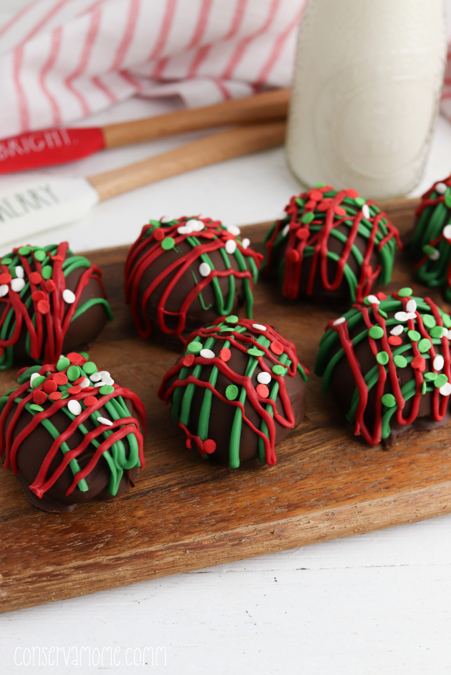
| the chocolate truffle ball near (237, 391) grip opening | 4 centimeters |
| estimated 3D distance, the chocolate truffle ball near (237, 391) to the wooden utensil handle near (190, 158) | 17 centimeters |
